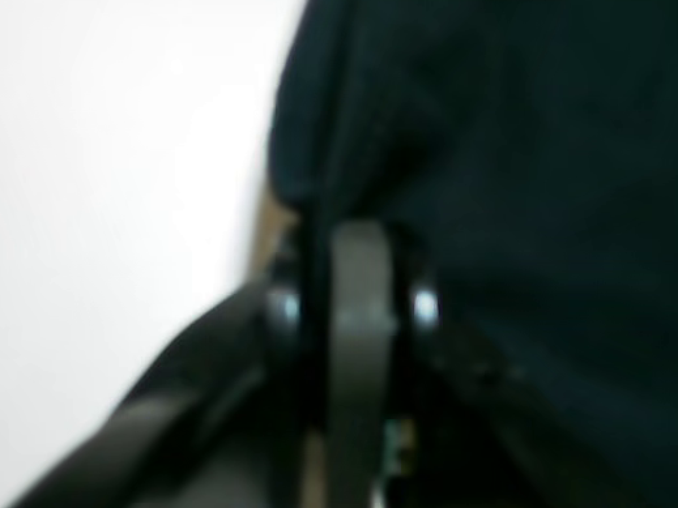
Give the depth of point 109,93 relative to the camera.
0.161m
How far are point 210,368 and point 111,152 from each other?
0.086m
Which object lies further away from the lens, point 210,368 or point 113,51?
point 113,51
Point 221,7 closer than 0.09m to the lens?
no
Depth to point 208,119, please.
0.162m
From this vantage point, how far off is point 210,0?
0.172m
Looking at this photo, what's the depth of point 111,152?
0.156m
